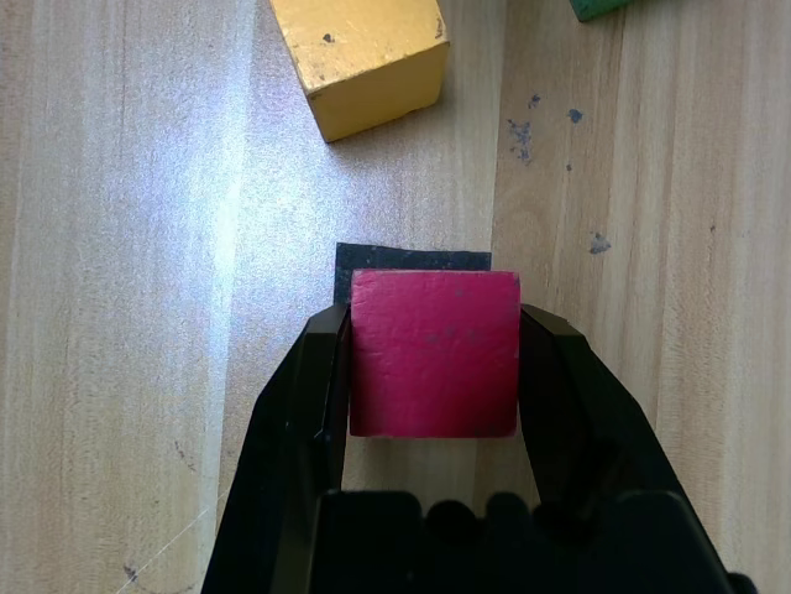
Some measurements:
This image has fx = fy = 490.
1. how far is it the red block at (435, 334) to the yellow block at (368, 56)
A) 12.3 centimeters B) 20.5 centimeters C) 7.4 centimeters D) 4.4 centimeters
C)
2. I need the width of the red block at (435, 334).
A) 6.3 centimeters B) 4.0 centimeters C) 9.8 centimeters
B)
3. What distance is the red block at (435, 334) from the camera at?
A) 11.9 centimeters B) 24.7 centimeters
A)
